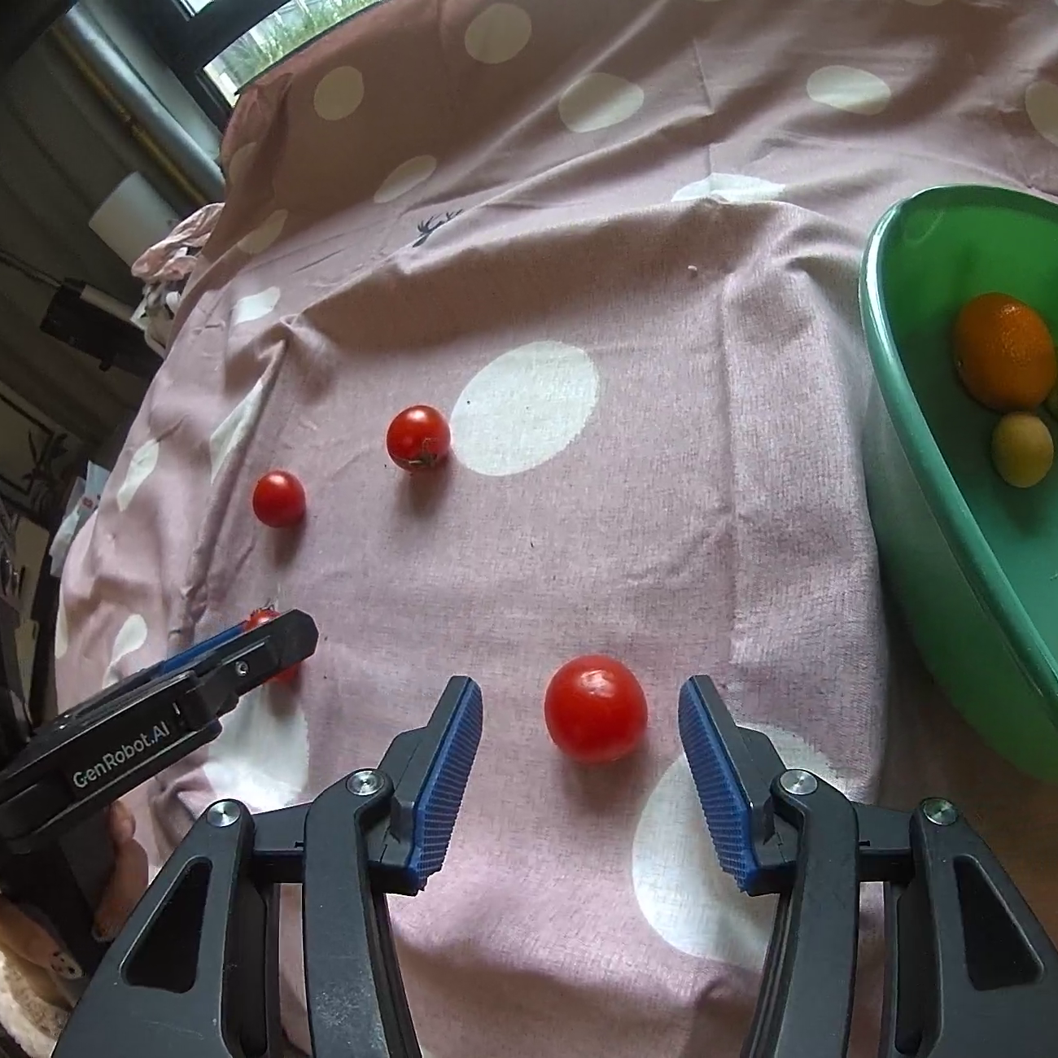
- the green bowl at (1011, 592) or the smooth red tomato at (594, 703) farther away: The smooth red tomato
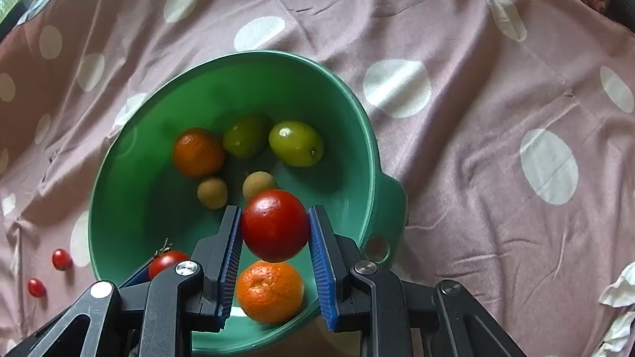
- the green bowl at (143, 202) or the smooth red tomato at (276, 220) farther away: The green bowl
